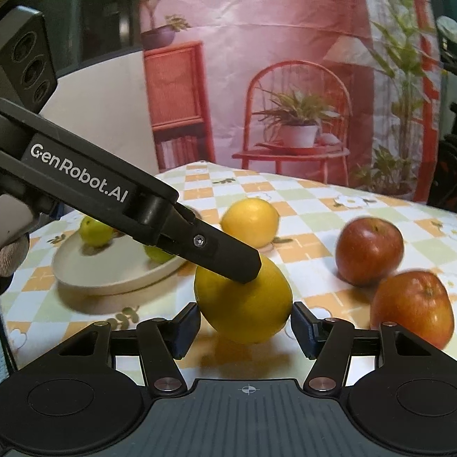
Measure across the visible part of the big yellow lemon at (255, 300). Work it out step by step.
True size ≈ 4.7 cm
Edges: (200, 309), (292, 294)
Size in the image = √((292 − 200)² + (309 − 294)²) = 93 px
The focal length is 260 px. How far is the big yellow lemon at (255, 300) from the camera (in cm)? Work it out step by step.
Distance from the camera = focal length × true size / size in the image = 260 × 4.7 / 93 = 13.1 cm
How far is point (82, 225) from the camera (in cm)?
28.8
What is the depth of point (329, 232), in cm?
31.6
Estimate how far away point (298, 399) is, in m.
0.052
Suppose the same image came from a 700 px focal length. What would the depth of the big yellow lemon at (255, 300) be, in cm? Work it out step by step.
Distance from the camera = focal length × true size / size in the image = 700 × 4.7 / 93 = 35.4 cm
